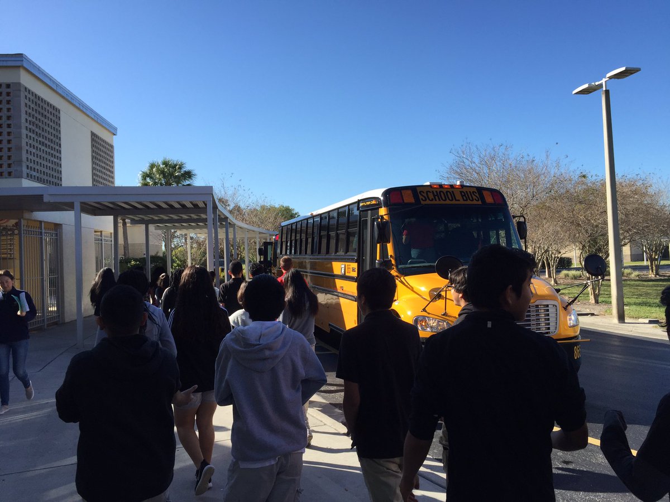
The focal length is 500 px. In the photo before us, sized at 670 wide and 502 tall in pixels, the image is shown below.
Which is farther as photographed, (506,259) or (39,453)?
(39,453)

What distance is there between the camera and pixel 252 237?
4059 cm

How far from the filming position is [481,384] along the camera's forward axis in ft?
6.40

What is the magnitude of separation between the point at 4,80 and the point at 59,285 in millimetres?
5862

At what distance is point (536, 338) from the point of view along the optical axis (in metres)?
1.96

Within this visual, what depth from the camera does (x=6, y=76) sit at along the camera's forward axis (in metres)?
13.5

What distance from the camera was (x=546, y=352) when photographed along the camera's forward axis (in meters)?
1.92

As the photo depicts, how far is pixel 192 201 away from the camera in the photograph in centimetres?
1128

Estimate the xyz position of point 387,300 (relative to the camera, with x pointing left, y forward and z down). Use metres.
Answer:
(-0.32, 3.09, 0.31)

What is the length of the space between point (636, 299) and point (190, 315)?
21.4 meters

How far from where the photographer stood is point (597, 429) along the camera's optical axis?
5.96 m

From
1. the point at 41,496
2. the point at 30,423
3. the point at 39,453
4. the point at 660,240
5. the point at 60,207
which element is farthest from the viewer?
the point at 660,240

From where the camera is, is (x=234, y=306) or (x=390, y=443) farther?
(x=234, y=306)

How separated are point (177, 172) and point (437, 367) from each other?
31.5 meters

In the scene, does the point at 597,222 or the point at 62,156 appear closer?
the point at 62,156

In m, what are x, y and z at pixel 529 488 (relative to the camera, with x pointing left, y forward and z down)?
(-0.73, 1.91, 0.90)

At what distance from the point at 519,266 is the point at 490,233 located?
6.19 metres

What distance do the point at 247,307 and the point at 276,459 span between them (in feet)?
2.75

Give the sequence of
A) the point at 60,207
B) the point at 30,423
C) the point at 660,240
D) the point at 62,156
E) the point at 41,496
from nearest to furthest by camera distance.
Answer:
the point at 41,496, the point at 30,423, the point at 60,207, the point at 62,156, the point at 660,240

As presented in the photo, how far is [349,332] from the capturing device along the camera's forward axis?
297 centimetres

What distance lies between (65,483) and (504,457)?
4.19 metres

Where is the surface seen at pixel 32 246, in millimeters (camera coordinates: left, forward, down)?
(8281, 13812, -130)

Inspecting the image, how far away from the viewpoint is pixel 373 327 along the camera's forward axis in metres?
2.96
